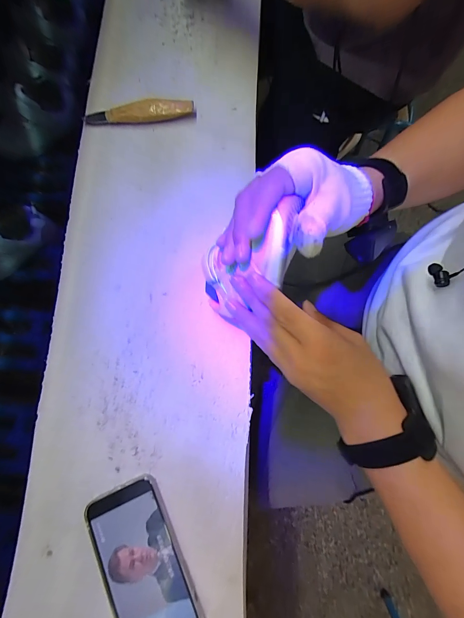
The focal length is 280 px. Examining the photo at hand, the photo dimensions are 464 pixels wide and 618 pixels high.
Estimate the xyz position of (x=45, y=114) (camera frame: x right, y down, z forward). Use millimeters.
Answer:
(-309, -324, 464)

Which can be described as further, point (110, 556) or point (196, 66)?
point (196, 66)

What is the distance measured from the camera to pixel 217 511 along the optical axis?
31.3 centimetres

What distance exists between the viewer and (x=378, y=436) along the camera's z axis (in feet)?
0.788

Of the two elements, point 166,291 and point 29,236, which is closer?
point 166,291

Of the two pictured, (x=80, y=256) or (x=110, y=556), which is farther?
(x=80, y=256)

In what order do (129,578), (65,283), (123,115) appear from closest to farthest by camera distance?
1. (129,578)
2. (65,283)
3. (123,115)

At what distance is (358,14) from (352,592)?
140.7cm

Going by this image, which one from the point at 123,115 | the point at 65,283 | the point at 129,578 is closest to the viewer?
the point at 129,578

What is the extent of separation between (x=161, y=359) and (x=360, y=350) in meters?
0.227

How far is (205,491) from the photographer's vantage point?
0.318m

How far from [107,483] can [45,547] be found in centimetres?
8.9

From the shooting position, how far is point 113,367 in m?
0.350

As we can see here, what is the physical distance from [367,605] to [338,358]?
45.94 inches

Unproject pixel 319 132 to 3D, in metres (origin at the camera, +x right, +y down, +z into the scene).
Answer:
(0.225, -0.454, 0.718)

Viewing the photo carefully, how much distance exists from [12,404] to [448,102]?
682 millimetres

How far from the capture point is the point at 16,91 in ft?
1.438

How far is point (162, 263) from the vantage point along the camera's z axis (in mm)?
375

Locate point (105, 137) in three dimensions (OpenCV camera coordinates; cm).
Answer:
(-19.0, -25.7, 41.7)

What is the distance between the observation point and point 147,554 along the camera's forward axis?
295mm

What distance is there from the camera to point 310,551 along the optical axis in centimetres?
92.8

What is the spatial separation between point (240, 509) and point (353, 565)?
94.9cm

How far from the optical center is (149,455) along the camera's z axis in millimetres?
326
